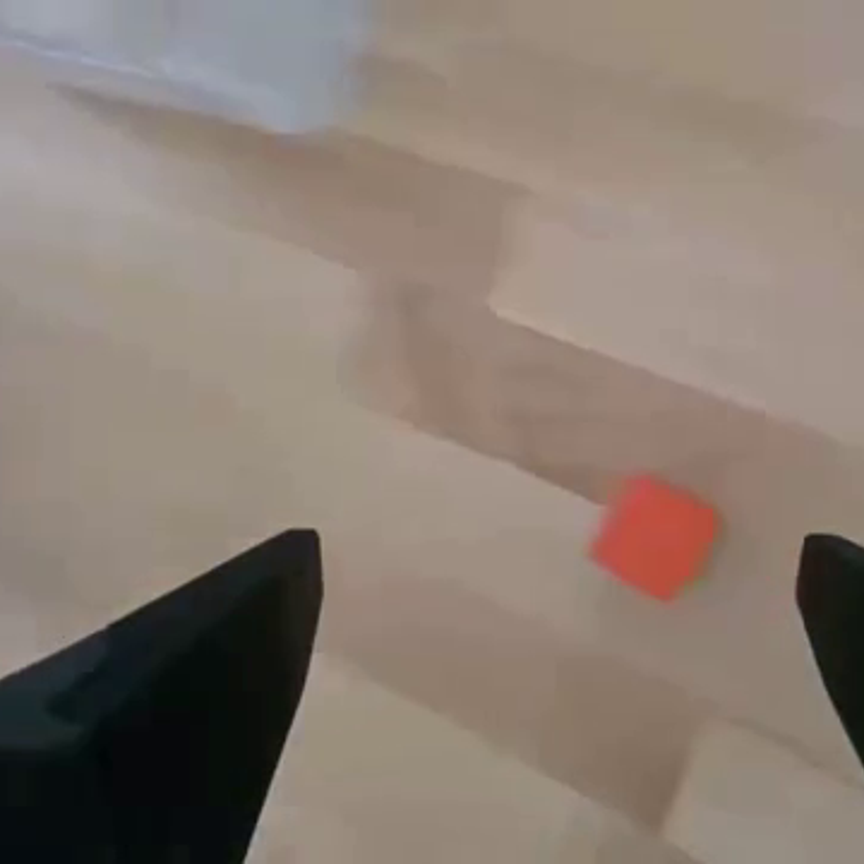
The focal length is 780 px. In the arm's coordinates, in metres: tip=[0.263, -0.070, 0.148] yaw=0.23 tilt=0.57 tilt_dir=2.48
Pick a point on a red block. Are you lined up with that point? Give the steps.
Red block: at (654, 534)
Going straight down, the gripper lands at: (706, 514)
Gap right in the picture: about -0.017 m
Gap up in the picture: about -0.007 m
Picture right, in the arm's axes = (cos(yaw), sin(yaw)) = (cos(0.23), sin(0.23)) = (0.974, 0.228)
Picture up, in the arm's axes = (-sin(yaw), cos(yaw)) = (-0.228, 0.974)
Move = gap right * picture right + gap up * picture up = -0.017 * (0.974, 0.228) + (-0.007) * (-0.228, 0.974) = (-0.015, -0.011) m
Goal = tip + move = (0.263, -0.070) + (-0.015, -0.011) = (0.248, -0.081) m
Distance to move = sqrt((-0.015)^2 + (-0.011)^2) = 0.019 m
Lined up (within 0.02 m)? 0.019 < 0.02, so yes
